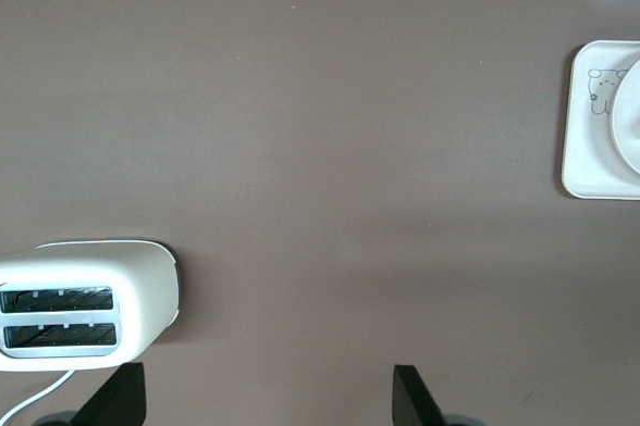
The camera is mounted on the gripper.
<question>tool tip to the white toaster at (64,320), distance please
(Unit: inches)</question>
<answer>16.2 inches</answer>
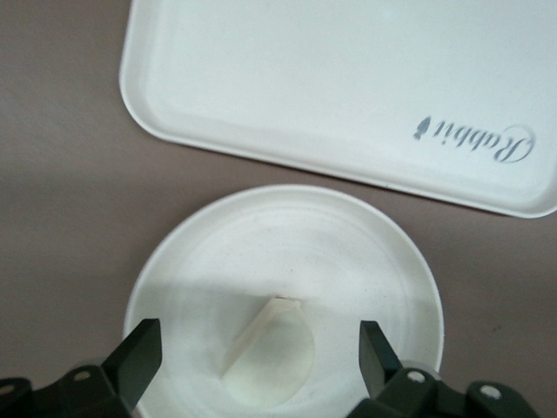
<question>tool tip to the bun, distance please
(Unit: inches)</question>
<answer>2.0 inches</answer>
